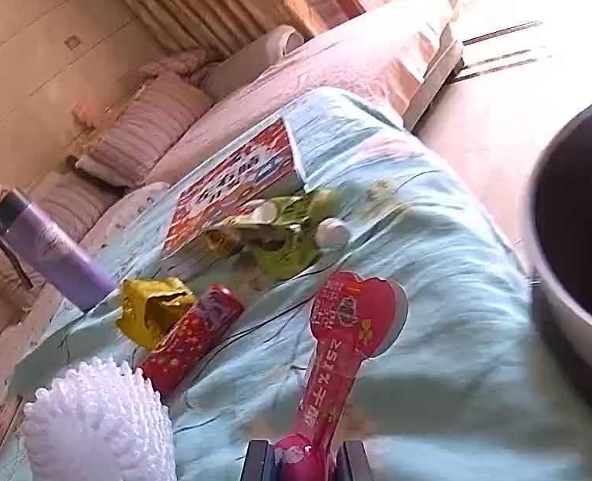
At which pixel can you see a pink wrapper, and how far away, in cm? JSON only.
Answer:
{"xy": [330, 404], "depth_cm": 11.2}

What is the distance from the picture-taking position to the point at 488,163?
1.26 metres

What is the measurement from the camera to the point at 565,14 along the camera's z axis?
6.006ft

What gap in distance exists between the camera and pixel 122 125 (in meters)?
2.26

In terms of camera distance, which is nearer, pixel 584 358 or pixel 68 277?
pixel 584 358

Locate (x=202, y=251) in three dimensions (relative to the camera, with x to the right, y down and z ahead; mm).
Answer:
(-86, 9, 437)

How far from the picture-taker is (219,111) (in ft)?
7.26

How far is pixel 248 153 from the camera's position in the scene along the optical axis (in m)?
0.54

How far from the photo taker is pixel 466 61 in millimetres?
1976

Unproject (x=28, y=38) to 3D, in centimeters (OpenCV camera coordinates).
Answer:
(-156.4, -128.6, 237.9)

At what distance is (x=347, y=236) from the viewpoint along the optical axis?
307 millimetres

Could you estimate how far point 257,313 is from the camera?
0.32 m

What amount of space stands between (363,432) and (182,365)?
6.53 inches

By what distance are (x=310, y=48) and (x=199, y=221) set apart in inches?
67.71

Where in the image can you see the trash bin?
(587, 309)

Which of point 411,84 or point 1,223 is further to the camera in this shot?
point 411,84

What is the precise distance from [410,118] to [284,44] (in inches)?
40.82

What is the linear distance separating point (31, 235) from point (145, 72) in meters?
2.44
